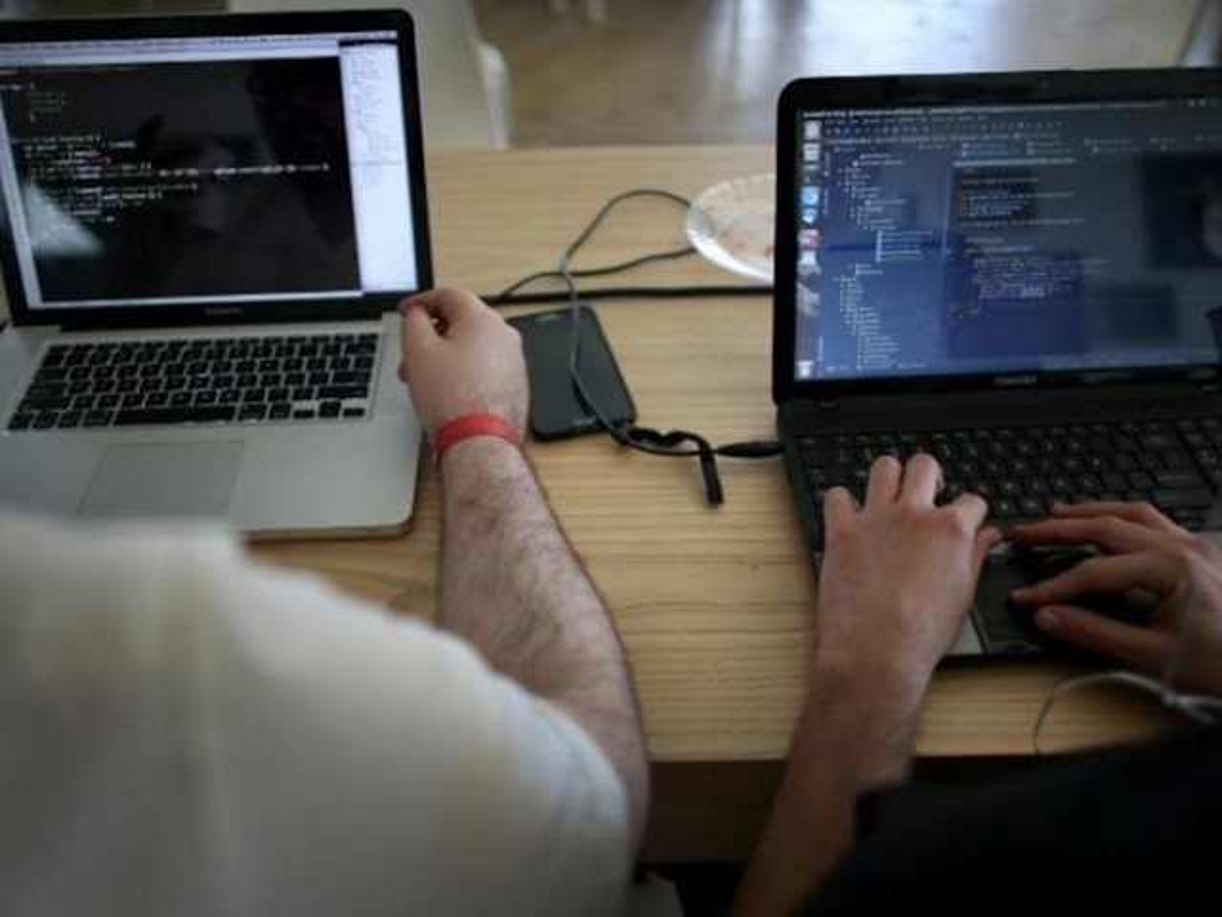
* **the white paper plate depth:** 1.61 m
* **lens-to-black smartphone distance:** 1.42 m
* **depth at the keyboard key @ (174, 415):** 1.37 m
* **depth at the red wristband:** 1.29 m
